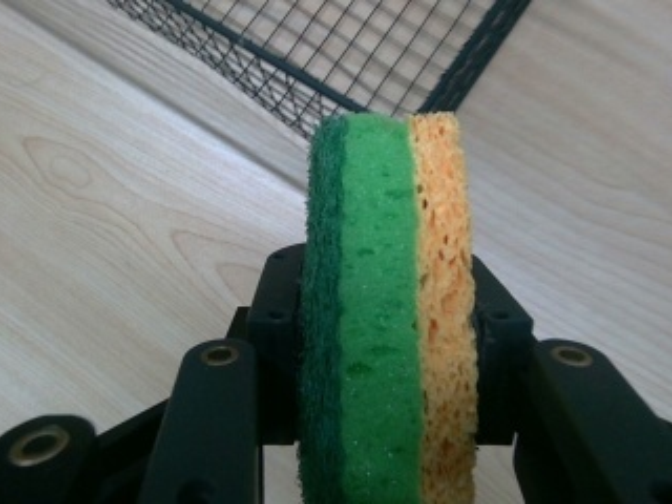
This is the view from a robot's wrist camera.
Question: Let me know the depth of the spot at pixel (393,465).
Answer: approx. 66mm

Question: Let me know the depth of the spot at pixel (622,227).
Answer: approx. 204mm

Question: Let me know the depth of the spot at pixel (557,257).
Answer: approx. 205mm

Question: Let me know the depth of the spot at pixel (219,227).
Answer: approx. 220mm

